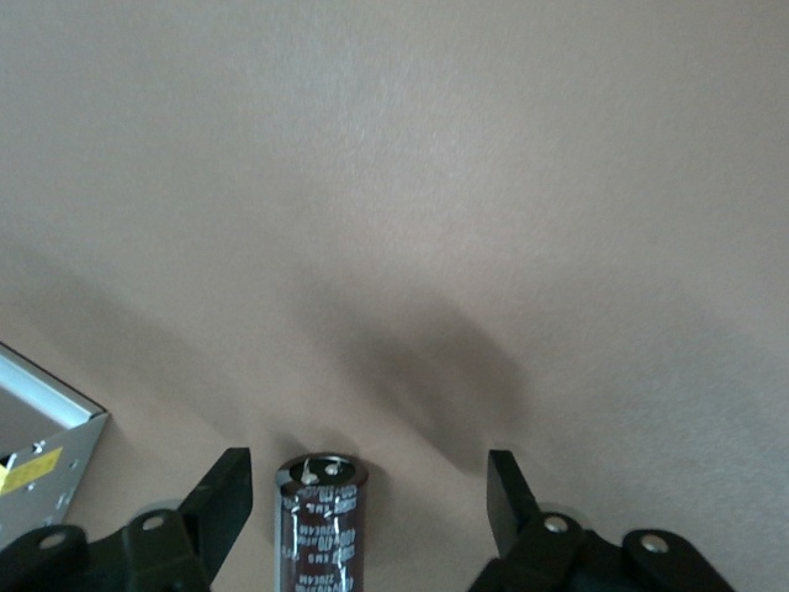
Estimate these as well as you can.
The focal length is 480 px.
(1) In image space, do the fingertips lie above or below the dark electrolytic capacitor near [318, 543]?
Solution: above
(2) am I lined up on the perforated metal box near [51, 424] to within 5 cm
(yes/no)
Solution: no
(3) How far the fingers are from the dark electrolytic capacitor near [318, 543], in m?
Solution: approximately 0.027 m
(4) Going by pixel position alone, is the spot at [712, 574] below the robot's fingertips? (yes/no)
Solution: yes
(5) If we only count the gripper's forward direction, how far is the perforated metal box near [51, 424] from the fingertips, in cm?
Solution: approximately 0.5 cm
